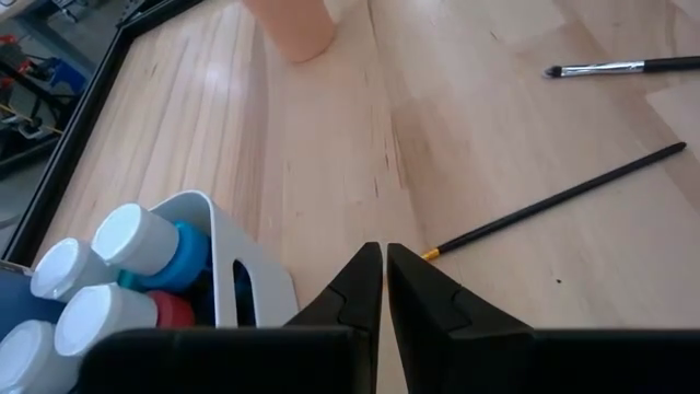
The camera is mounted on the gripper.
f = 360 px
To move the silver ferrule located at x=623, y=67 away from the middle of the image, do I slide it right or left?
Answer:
right
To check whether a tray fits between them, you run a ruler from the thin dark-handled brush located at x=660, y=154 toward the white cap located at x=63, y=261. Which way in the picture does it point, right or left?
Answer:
left
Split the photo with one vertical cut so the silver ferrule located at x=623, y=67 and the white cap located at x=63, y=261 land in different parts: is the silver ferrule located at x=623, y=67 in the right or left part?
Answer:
right
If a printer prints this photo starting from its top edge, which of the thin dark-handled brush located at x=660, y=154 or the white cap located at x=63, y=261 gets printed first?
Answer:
the thin dark-handled brush
